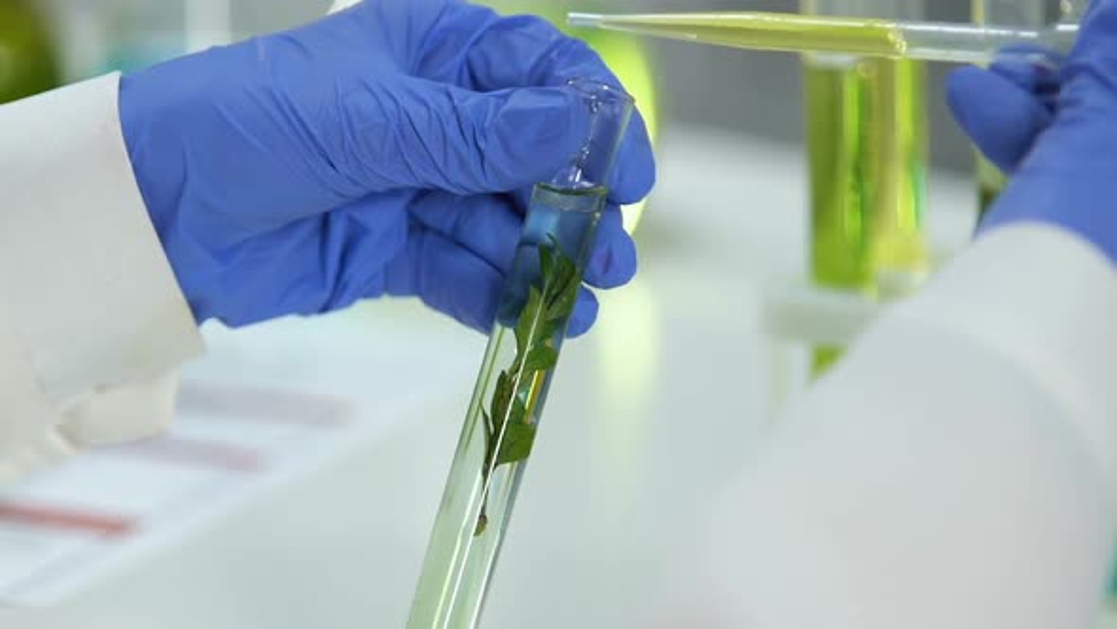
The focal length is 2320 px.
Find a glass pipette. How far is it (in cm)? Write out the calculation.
Position in the image: (835, 35)
Endpoints: (570, 23), (1070, 46)
Size in pixels = √((1070 - 570)² + (46 - 23)²) = 501 px
Physical size ≈ 13.0 cm
Distance = focal length × physical size / size in pixels = 2320 × 13.0 / 501 = 60.2 cm
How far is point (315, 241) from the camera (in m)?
0.70
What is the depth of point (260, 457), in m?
0.89
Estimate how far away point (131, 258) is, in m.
0.68
